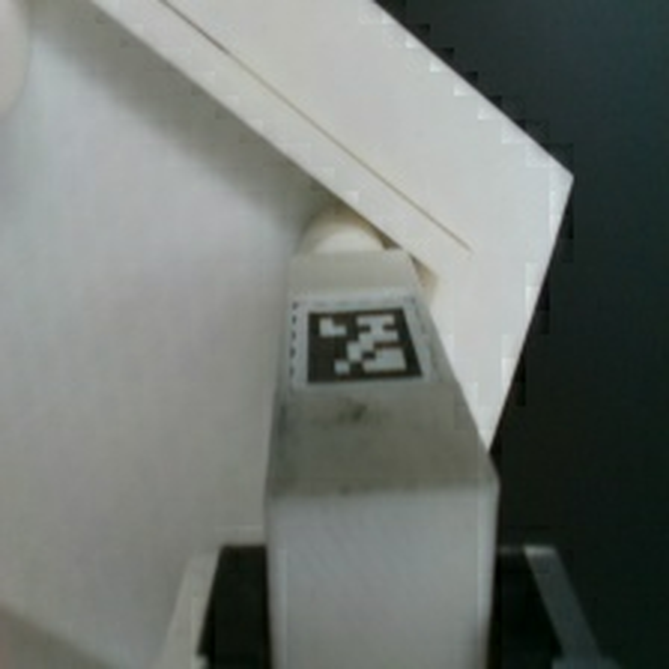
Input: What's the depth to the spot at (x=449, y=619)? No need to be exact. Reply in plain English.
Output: Roughly 7cm from the viewpoint.
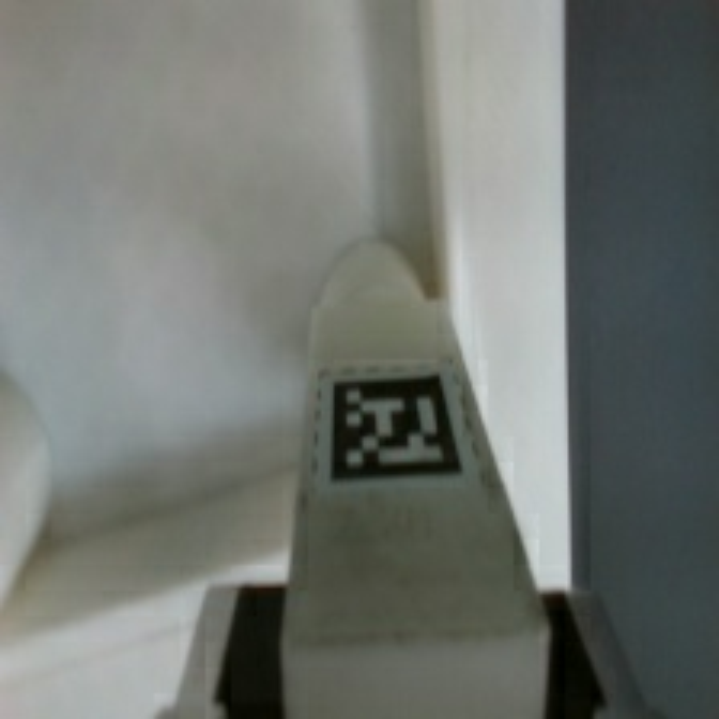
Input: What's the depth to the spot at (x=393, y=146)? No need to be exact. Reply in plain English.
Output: Roughly 14cm from the viewpoint.
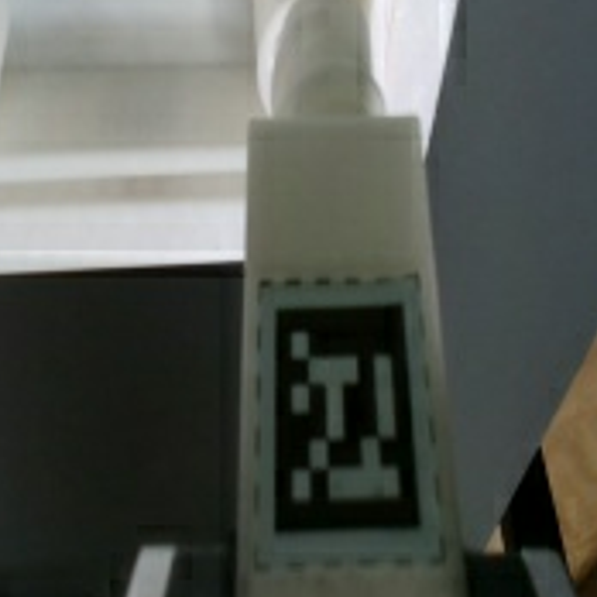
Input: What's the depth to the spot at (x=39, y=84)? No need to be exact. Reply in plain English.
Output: Roughly 19cm from the viewpoint.
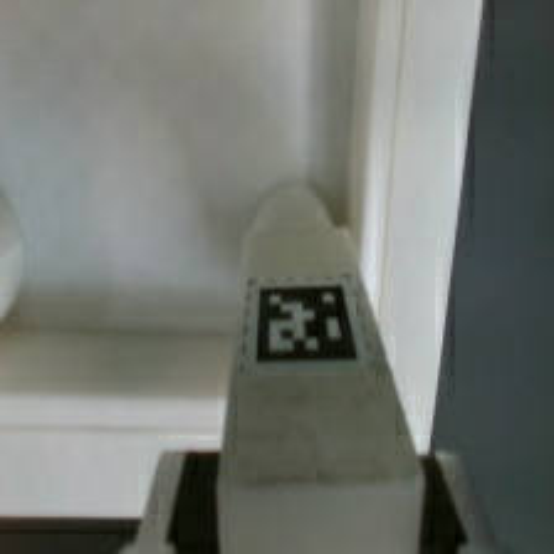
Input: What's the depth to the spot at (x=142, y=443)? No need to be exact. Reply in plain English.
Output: Roughly 13cm from the viewpoint.
